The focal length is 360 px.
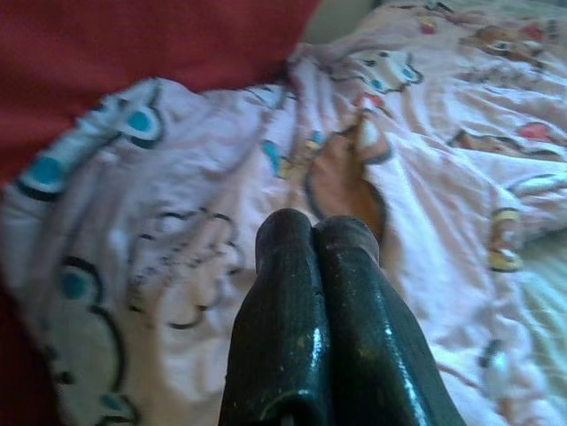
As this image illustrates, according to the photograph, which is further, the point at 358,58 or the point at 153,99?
the point at 358,58

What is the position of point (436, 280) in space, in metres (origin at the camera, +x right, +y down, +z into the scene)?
(0.141, 0.064, 0.335)

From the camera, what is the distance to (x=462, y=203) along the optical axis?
0.40 metres

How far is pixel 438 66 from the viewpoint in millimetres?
751

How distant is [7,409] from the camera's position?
16.22 inches

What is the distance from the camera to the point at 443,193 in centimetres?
40.6

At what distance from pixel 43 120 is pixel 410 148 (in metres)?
0.39

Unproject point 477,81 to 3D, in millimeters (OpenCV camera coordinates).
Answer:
(390, -270, 719)

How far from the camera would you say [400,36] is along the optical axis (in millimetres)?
836

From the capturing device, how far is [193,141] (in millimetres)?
409

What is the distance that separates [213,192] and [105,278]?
138 millimetres

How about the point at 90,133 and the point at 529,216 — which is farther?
the point at 529,216

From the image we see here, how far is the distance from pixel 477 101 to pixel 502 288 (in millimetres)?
432

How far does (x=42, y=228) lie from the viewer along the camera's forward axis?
1.162 ft

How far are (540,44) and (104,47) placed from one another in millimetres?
973

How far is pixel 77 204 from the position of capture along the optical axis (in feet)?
1.17

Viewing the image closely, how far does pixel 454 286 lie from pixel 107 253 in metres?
0.34

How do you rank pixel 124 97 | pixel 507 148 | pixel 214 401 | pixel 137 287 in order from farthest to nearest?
1. pixel 507 148
2. pixel 124 97
3. pixel 137 287
4. pixel 214 401

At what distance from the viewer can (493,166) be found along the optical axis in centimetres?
48.6

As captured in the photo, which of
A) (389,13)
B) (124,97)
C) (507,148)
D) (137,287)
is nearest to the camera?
(137,287)

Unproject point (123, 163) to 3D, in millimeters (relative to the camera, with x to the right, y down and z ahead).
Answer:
(-170, -52, 368)

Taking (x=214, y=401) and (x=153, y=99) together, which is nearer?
(x=214, y=401)

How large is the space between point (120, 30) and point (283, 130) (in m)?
0.21
